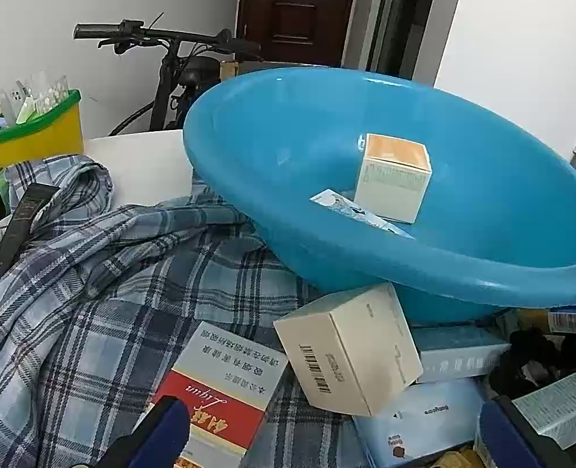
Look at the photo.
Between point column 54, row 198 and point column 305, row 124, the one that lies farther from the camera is point column 305, row 124.
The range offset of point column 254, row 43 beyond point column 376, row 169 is fifty-eight centimetres.
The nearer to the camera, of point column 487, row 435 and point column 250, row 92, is point column 487, row 435.
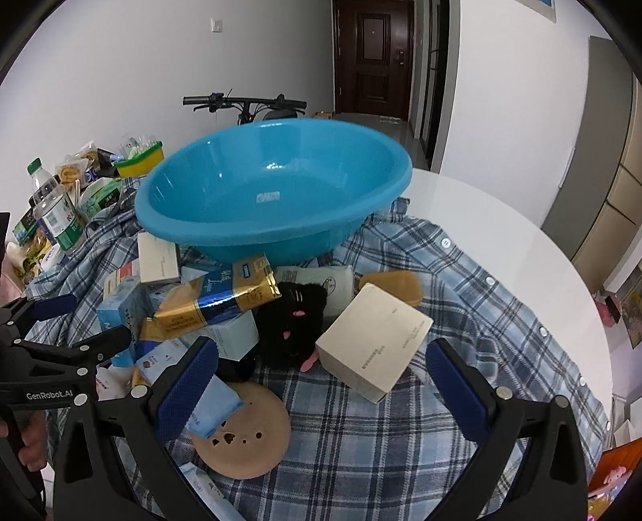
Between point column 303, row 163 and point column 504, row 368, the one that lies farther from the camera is point column 303, row 163.
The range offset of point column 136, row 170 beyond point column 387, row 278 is eighteen centimetres.
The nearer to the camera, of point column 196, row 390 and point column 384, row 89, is point column 196, row 390.
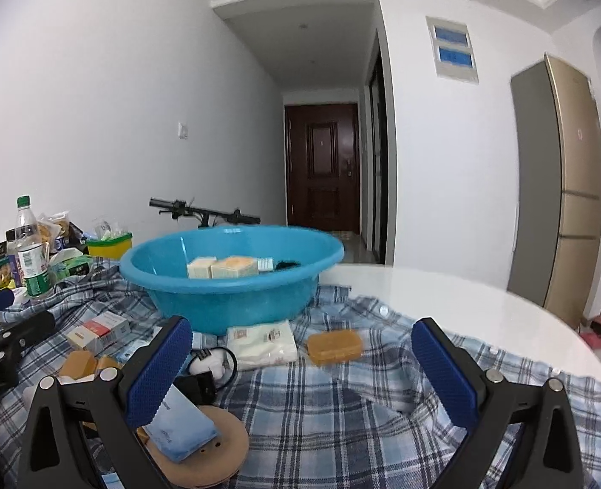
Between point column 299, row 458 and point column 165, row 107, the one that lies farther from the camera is point column 165, row 107.
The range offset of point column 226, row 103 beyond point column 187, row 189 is forty-two centimetres.
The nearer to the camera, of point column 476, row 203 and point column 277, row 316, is point column 277, row 316.
